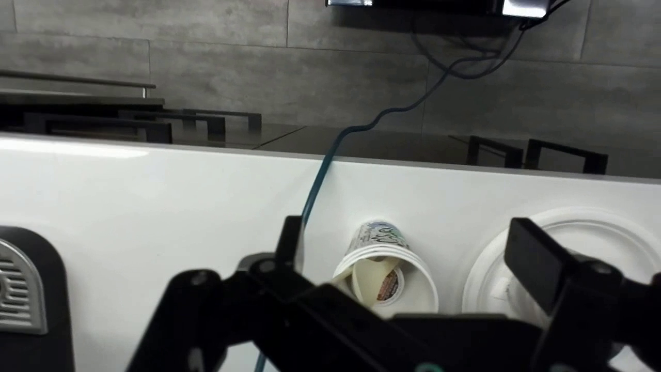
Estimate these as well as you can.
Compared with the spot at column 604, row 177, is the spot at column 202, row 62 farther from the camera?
Yep.
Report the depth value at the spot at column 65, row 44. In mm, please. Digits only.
1245
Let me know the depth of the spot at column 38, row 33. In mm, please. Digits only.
1244
